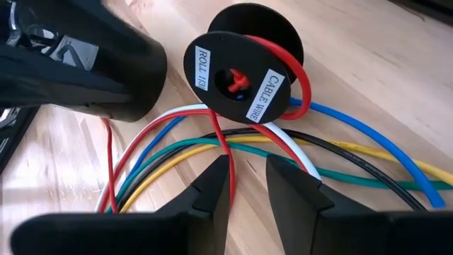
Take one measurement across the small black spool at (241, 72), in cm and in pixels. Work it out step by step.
Real size ≈ 7.1 cm
Edges: (209, 107), (289, 22)
Size in pixels = √((289 − 209)² + (107 − 22)²) = 117 px
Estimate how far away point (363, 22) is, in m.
0.147
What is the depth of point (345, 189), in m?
0.133
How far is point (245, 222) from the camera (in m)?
0.166
